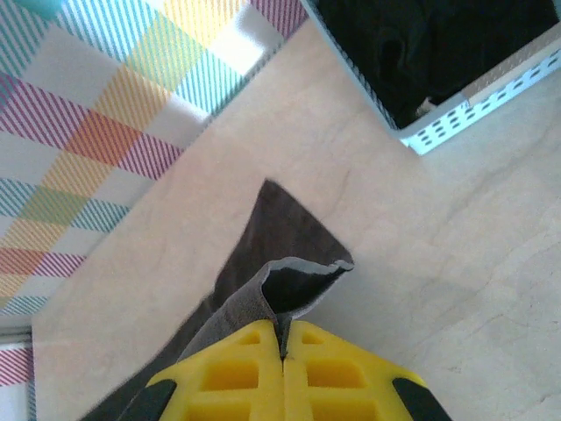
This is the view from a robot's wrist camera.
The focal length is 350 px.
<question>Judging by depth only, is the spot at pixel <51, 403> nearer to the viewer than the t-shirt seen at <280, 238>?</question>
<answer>no</answer>
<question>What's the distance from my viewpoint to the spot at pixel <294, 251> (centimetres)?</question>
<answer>44.0</answer>
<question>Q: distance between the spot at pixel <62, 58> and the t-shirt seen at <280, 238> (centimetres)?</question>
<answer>36.4</answer>
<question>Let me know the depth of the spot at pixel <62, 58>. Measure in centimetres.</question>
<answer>43.7</answer>
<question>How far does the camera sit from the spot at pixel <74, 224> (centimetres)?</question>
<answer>67.1</answer>
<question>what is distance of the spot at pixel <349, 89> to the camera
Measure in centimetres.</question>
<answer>44.3</answer>
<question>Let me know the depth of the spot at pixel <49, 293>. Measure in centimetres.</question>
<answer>80.7</answer>
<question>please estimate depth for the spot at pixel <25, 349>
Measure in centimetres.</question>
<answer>87.9</answer>
